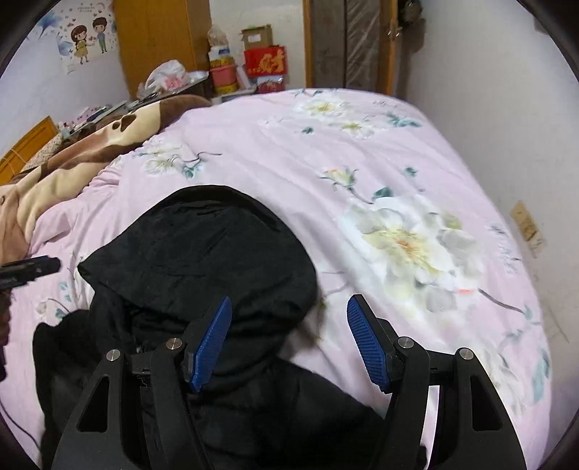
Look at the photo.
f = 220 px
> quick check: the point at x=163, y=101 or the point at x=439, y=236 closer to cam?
The point at x=439, y=236
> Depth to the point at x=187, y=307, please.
Approximately 201 mm
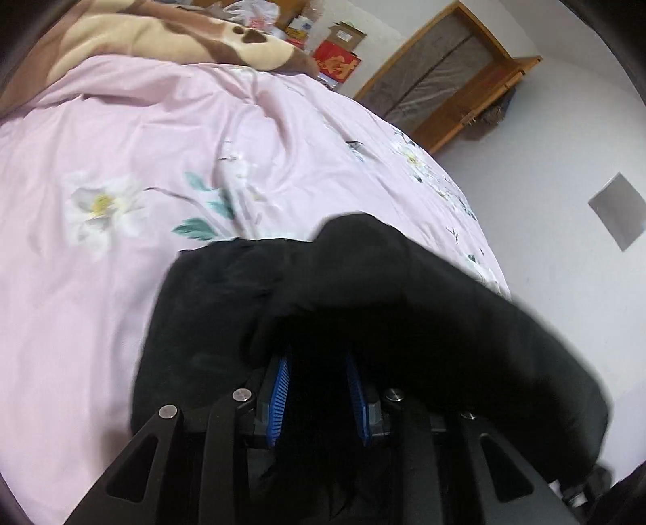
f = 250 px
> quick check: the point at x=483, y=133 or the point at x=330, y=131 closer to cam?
The point at x=330, y=131
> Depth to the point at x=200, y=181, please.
Approximately 213 mm
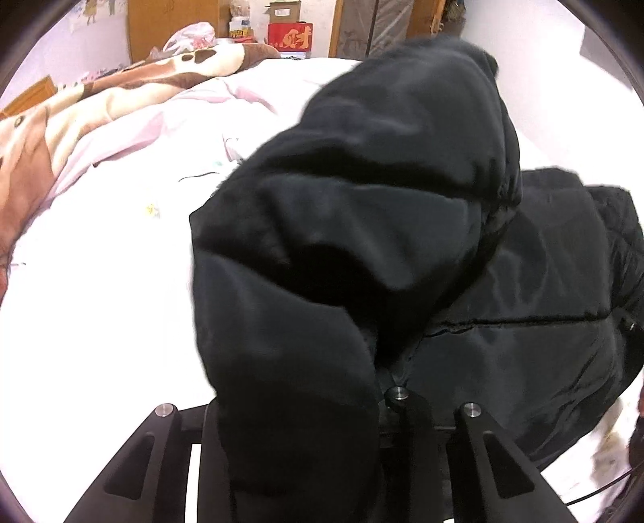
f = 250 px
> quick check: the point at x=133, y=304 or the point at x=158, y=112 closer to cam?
The point at x=133, y=304
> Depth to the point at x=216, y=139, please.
Approximately 368 mm
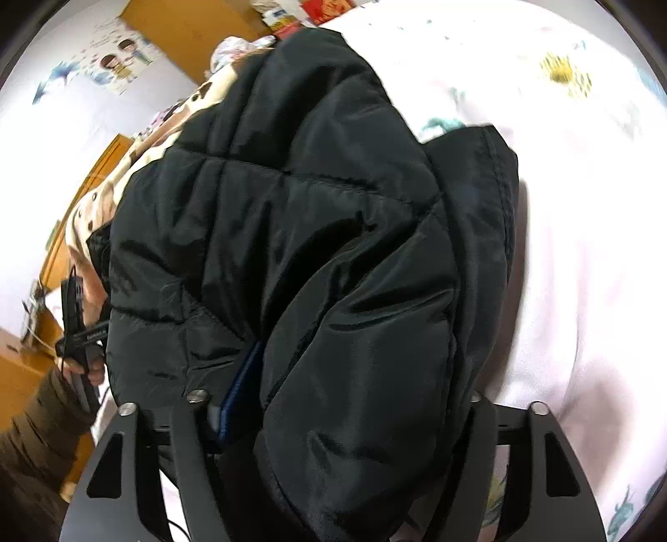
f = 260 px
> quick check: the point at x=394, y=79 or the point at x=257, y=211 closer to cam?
The point at x=257, y=211
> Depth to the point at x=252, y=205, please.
Approximately 111 mm
